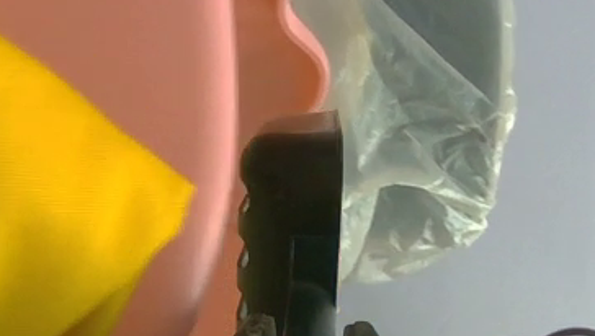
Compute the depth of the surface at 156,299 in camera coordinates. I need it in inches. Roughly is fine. It's roughly 5 inches from the lens.
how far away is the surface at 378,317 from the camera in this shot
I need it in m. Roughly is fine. Maybe 0.93 meters.
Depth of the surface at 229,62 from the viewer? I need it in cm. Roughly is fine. The depth is 15 centimeters.
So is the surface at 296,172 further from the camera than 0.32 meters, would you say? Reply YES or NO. NO
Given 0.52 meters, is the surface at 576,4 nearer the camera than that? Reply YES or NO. NO
